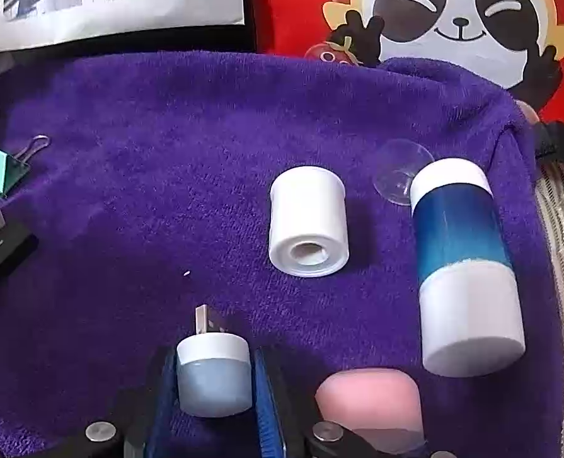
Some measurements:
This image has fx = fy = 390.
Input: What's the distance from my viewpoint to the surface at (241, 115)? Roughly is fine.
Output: 207 mm.
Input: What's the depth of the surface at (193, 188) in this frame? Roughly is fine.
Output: 178 mm.
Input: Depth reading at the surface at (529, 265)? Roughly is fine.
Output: 121 mm.
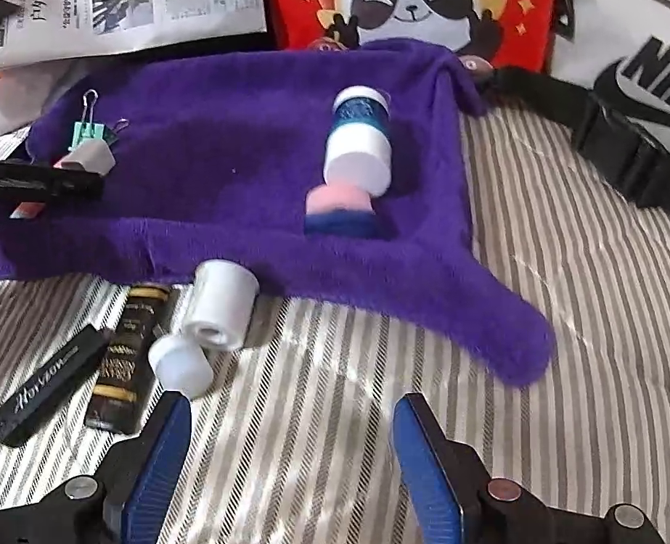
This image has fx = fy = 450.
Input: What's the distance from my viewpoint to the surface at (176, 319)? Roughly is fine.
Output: 209 mm.
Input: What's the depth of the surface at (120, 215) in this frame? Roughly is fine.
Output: 261 mm.
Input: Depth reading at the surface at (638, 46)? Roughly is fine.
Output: 231 mm.
